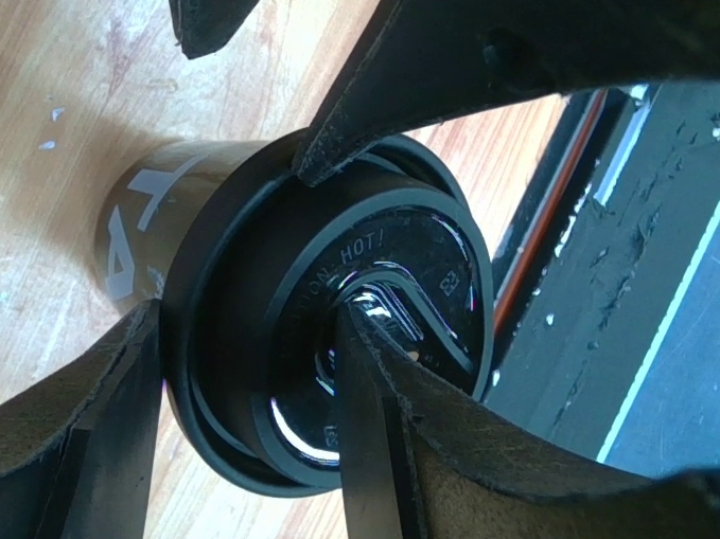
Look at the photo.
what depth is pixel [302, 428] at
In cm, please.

14.6

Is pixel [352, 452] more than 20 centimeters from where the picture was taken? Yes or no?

No.

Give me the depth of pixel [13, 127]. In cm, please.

18.8

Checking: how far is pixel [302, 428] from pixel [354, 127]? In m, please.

0.066

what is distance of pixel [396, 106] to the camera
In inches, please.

4.0

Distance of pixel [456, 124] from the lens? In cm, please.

30.1

